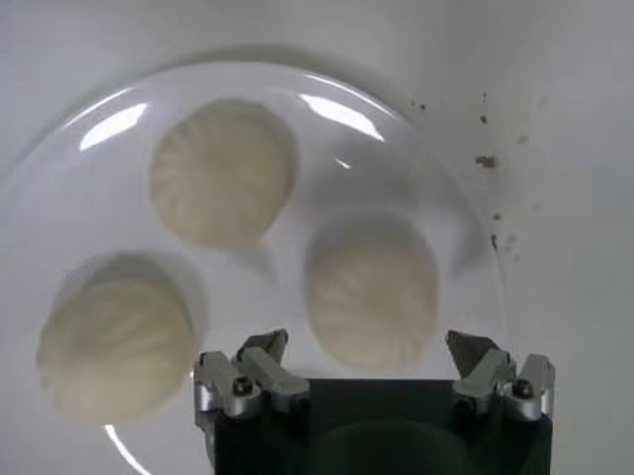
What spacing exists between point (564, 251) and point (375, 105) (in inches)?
6.46

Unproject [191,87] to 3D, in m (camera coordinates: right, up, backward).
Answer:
(-0.071, 0.086, -0.247)

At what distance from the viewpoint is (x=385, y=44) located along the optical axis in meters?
0.277

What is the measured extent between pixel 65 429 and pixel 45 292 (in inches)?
3.19

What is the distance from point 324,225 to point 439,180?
0.079m

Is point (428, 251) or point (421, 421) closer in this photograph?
point (421, 421)

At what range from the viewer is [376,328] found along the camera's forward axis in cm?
26.5

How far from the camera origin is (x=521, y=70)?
28.1 centimetres

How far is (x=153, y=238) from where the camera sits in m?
0.259

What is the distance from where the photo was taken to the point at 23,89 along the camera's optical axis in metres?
0.268

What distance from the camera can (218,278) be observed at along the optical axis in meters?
0.262

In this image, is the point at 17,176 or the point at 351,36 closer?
the point at 17,176

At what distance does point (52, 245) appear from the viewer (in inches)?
9.92

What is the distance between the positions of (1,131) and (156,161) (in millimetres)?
98

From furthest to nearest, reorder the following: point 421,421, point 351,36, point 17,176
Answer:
point 351,36
point 17,176
point 421,421

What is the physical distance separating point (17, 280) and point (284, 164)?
165 mm

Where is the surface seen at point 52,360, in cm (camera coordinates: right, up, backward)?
(-15.3, -7.1, -25.5)

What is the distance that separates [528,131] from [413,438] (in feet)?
0.770

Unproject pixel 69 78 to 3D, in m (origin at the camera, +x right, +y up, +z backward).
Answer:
(-0.151, 0.097, -0.269)

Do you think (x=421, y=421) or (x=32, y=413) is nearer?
(x=421, y=421)

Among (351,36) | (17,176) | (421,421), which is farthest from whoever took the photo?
(351,36)

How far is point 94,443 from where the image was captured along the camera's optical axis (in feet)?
0.846

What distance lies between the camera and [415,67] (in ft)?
0.911
